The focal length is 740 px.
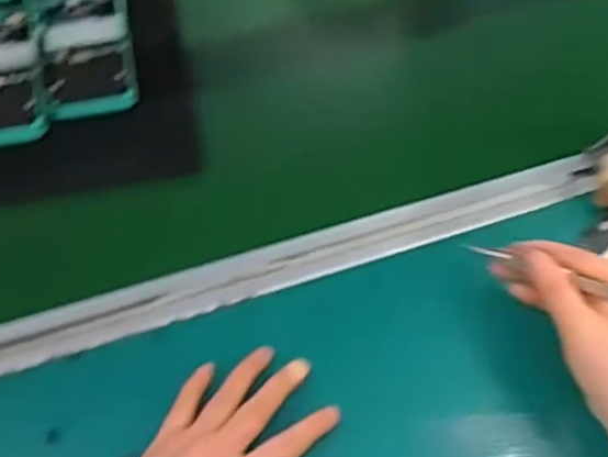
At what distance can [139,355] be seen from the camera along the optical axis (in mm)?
510

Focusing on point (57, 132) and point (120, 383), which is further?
point (57, 132)

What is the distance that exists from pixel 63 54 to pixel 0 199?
0.140 m

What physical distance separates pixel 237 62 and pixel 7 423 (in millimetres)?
425

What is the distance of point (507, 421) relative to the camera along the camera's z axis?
0.507 meters

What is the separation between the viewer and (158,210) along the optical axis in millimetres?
754

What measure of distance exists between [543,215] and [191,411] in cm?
30.4

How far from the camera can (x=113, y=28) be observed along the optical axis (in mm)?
690

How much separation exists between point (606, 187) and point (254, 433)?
0.322 meters

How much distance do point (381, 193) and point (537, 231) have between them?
0.139m

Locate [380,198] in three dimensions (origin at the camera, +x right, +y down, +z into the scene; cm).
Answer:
(6.5, -2.5, 63.7)

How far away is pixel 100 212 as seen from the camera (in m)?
0.717

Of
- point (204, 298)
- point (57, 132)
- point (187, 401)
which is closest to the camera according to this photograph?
point (187, 401)

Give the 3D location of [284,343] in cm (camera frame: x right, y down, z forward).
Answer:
(-1.3, 8.0, 51.3)

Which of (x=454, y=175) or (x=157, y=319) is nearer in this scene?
(x=157, y=319)

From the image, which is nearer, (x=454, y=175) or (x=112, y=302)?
(x=112, y=302)

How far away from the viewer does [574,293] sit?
18.43 inches

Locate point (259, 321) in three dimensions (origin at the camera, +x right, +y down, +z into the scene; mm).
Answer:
(-32, 66, 522)

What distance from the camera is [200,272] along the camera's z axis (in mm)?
537

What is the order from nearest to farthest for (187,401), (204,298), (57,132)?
(187,401)
(204,298)
(57,132)

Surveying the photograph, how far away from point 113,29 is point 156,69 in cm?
5.3

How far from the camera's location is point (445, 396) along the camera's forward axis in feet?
1.683

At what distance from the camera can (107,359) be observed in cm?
50.8
